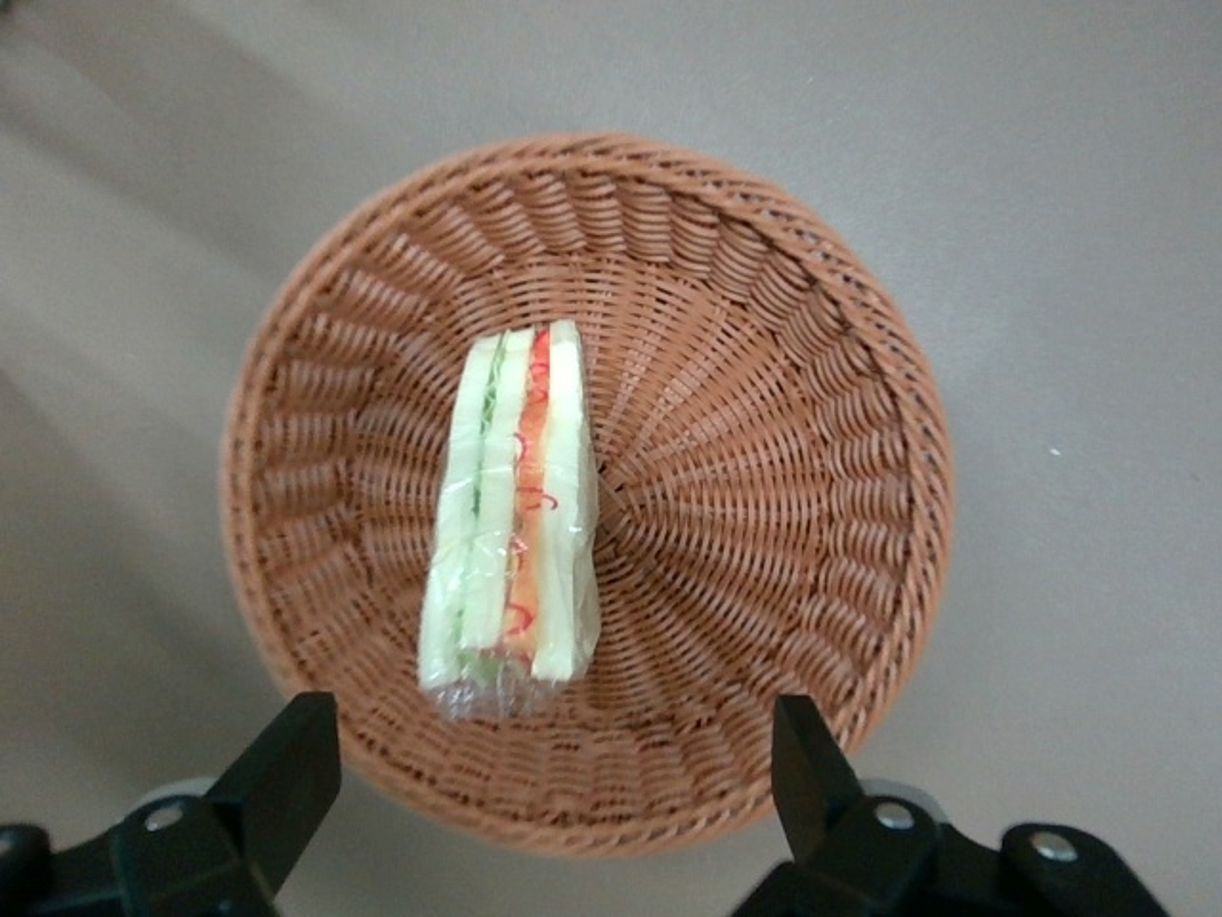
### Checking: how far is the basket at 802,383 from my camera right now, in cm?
Relative to the camera, the basket at 802,383 sits at a depth of 31.8 cm.

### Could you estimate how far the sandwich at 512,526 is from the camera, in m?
From the lens, the sandwich at 512,526 is about 0.252 m away.

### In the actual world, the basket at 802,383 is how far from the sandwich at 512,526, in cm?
The vector from the basket at 802,383 to the sandwich at 512,526 has a length of 14.4 cm.

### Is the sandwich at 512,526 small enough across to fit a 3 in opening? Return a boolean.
true

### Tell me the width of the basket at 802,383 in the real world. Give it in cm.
The basket at 802,383 is approximately 28.8 cm in width.

